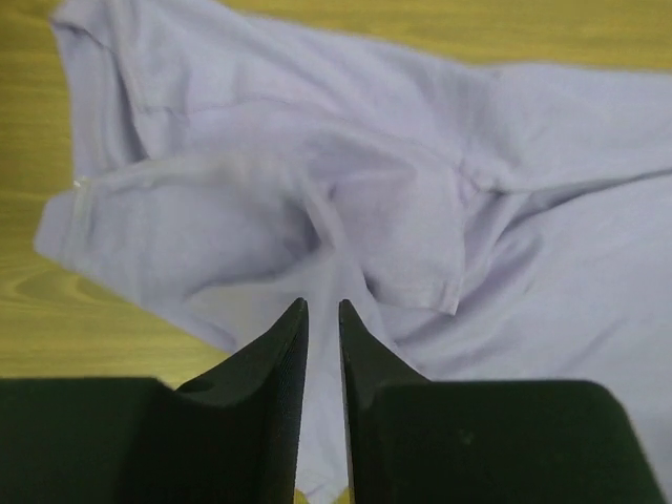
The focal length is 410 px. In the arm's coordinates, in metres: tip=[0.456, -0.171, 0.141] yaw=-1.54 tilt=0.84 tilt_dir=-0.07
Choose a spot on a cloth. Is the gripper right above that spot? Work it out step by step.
Cloth: at (267, 162)
Spot straight below the gripper: (308, 279)
Offset right in the picture ≈ -0.027 m
Offset up in the picture ≈ 0.075 m
Picture right, in the arm's axes = (cos(yaw), sin(yaw)) = (cos(-1.54), sin(-1.54)) = (0.031, -1.000)
Picture up, in the arm's axes = (-sin(yaw), cos(yaw)) = (1.000, 0.031)
Move = offset right × picture right + offset up × picture up = -0.027 × (0.031, -1.000) + 0.075 × (1.000, 0.031) = (0.074, 0.029) m
Goal = tip + move = (0.456, -0.171) + (0.074, 0.029) = (0.530, -0.142) m
Length of the move = √(0.074² + 0.029²) = 0.079 m
Lined up (within 0.02 m)? 0.079 ≥ 0.02, so no
